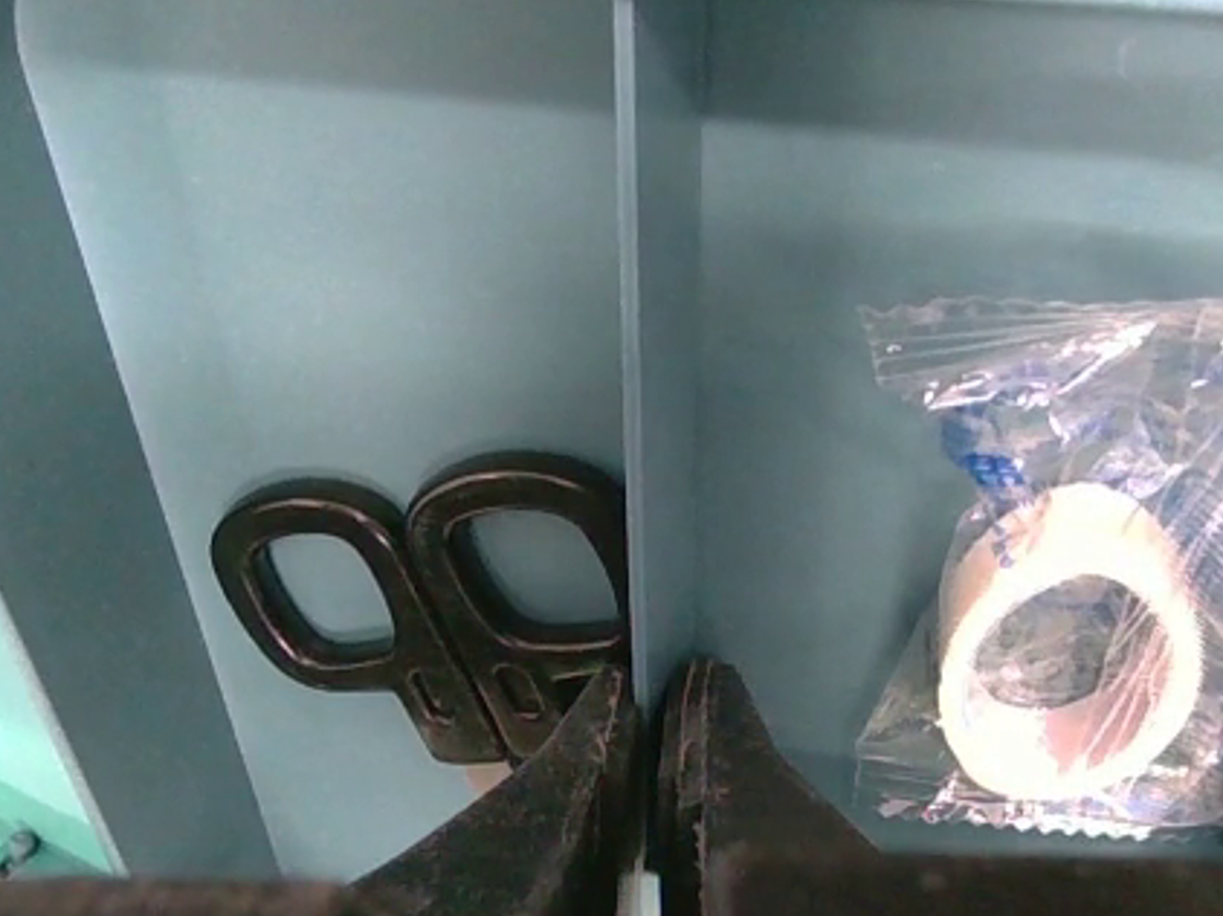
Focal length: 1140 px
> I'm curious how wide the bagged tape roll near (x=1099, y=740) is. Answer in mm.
approximately 29 millimeters
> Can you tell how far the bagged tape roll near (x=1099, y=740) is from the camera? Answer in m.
approximately 0.139 meters
